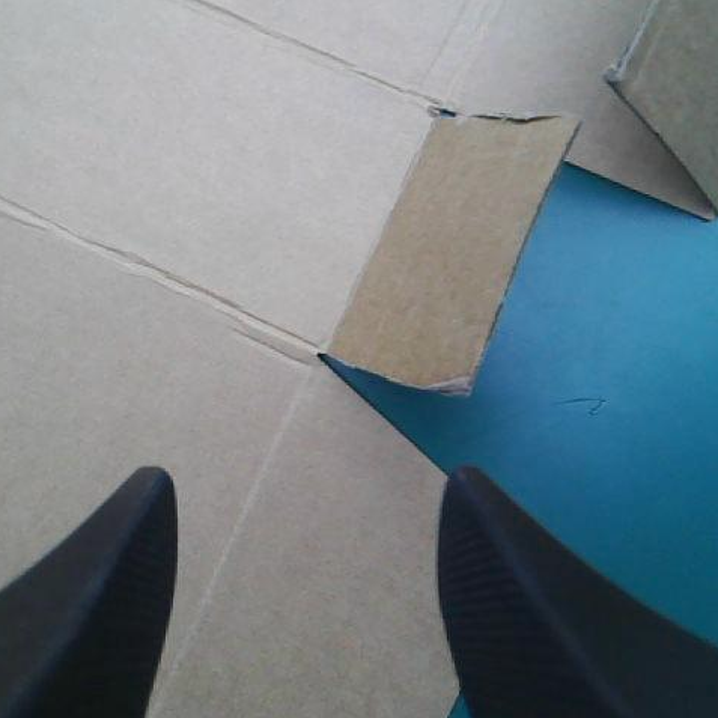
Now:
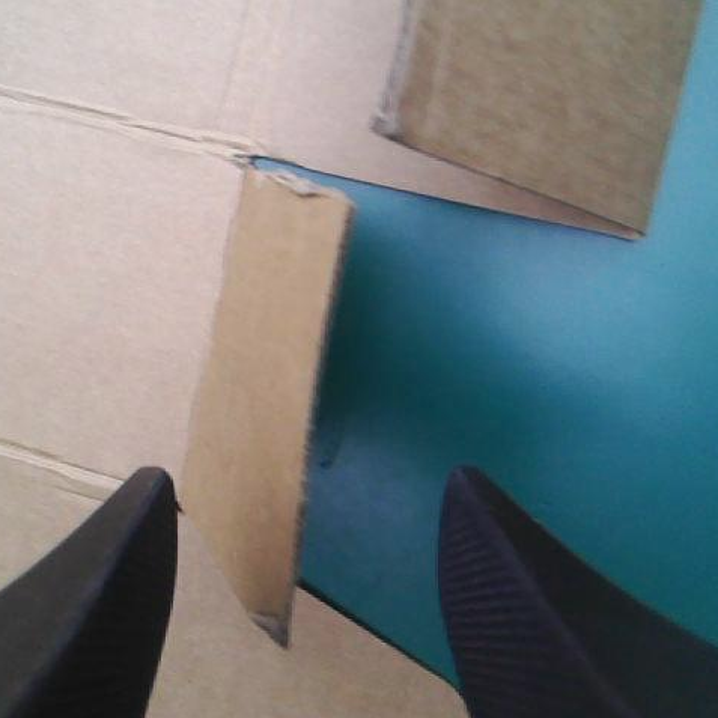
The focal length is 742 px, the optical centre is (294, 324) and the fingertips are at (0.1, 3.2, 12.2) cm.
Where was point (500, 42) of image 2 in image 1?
[684, 47]
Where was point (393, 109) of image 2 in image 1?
[623, 66]
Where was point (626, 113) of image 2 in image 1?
out of view
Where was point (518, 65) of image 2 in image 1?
[688, 65]
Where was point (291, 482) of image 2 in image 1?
[493, 292]
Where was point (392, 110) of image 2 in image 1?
[622, 66]
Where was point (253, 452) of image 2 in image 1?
[445, 289]
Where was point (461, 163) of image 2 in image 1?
[642, 116]
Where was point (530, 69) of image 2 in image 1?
[694, 71]
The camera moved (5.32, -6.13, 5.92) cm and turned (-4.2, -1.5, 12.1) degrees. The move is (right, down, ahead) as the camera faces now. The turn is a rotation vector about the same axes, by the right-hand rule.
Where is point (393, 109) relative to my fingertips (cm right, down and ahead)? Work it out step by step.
Same point in image 1: (623, 66)
Lens distortion: small
Without the rotation = (623, 66) rotated by (4.2, 1.5, -12.1) degrees = (587, -69)
Shift in x = 587 - 393 = 194 px
Pixels from centre = 587 - 294 = 293 px
Depth = (focal length * move right - pixels from centre * move ahead) / shift = (742 * 5.32 - 293 * 5.92) / 194 = (3947.44 - 1734.56) / 194 = 2212.88 / 194 = 11.4 cm
Right of the camera = (x - centre x) * depth / focal length = (393 - 294) * 11.4 / 742 = 1.5 cm
Down from the camera = (y - centre y) * depth / focal length = (109 - 324) * 11.4 / 742 = -3.3 cm
Offset = (right, down, depth) - fingertips = (1.5, -3.3, 11.4) - (0.1, 3.2, 12.2) = (1.4, -6.5, -0.8) cm
Would the fingertips close on that exact spot? no
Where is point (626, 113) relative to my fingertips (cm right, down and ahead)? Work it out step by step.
Same point in image 1: out of view, so can't triangulate
Depth by eye ~ 17.2 cm
Right of the camera = (x - centre x) * depth / focal length = (626 - 294) * 17.2 / 742 = 7.7 cm
Down from the camera = (y - centre y) * depth / focal length = (113 - 324) * 17.2 / 742 = -4.9 cm
Offset = (right, down, depth) - fingertips = (7.7, -4.9, 17.2) - (0.1, 3.2, 12.2) = (7.6, -8.1, 5.0) cm
Would the fingertips close on that exact spot? no
